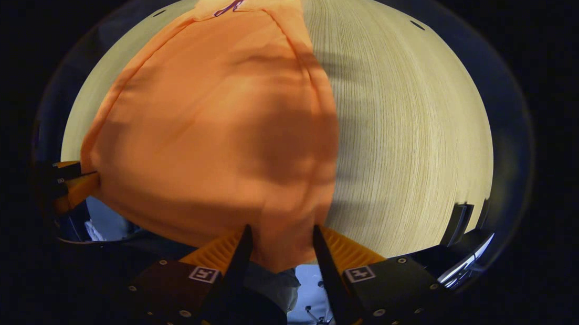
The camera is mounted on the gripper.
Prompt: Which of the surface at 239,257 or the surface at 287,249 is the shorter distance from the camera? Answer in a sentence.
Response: Of the surface at 239,257 and the surface at 287,249, nearest the camera position is the surface at 239,257.

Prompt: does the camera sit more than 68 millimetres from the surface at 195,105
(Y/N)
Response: Y

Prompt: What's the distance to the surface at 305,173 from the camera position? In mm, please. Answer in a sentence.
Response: In camera coordinates, the surface at 305,173 has a depth of 139 millimetres.

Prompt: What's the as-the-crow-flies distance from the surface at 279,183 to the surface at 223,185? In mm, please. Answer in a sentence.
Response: Measured point to point, the surface at 279,183 and the surface at 223,185 are 47 millimetres apart.

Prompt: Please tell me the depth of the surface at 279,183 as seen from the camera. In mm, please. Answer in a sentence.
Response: The camera is separated from the surface at 279,183 by 137 millimetres.

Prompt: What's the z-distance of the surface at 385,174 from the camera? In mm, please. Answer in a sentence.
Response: Looking through the camera, the surface at 385,174 is about 143 millimetres away.

